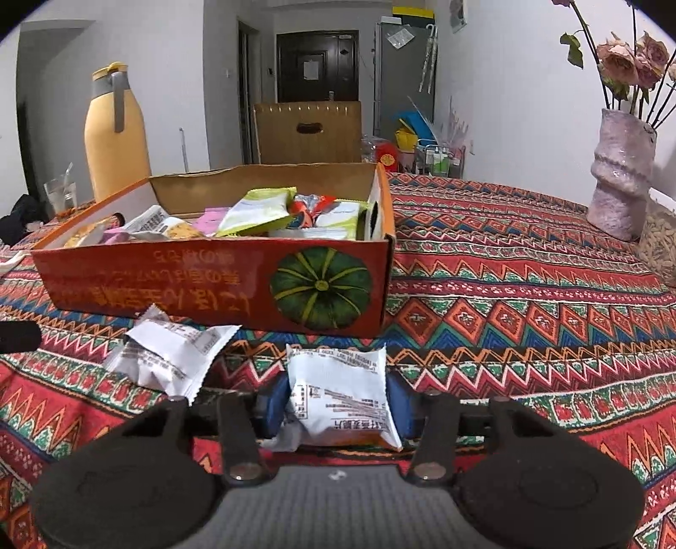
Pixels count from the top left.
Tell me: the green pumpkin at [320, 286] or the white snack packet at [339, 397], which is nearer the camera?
The white snack packet is nearer.
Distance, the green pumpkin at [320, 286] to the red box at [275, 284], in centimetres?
About 2.7 cm.
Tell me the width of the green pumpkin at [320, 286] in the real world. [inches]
My estimate is 2.3 in.
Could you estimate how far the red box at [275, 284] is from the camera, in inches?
7.2 in or so.
